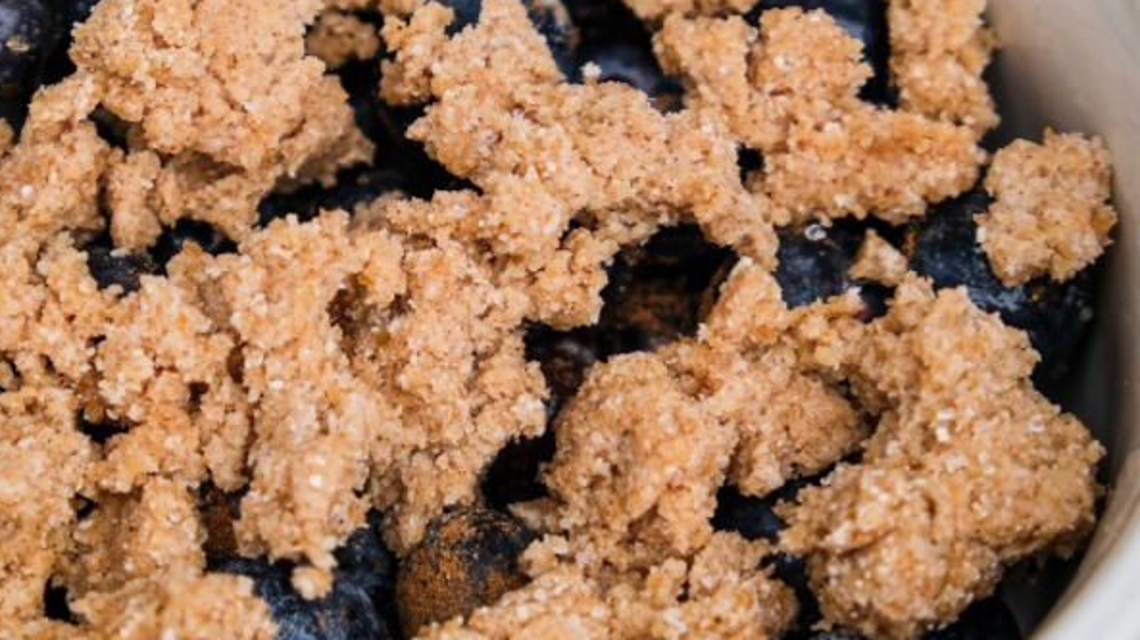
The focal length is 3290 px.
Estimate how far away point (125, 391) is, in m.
0.27
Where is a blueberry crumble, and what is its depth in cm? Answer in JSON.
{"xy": [452, 323], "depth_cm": 27.0}
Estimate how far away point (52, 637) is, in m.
0.26
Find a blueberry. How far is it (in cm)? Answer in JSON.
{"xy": [1014, 304], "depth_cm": 27.8}
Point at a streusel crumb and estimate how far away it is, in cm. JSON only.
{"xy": [941, 473], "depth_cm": 26.3}
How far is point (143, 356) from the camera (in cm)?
26.5
